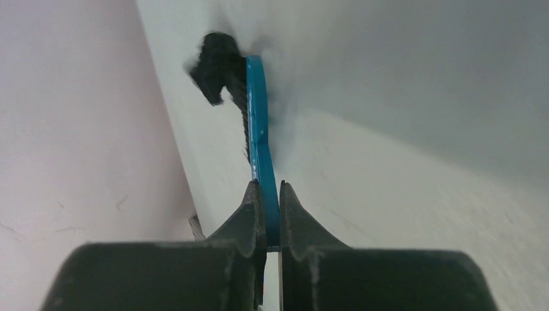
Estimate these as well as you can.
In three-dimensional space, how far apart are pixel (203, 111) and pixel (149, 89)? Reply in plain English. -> Straight line: 25.0cm.
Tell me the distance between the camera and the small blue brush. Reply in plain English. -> Depth: 16.4cm.
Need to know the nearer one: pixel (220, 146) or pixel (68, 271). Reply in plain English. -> Going with pixel (68, 271).
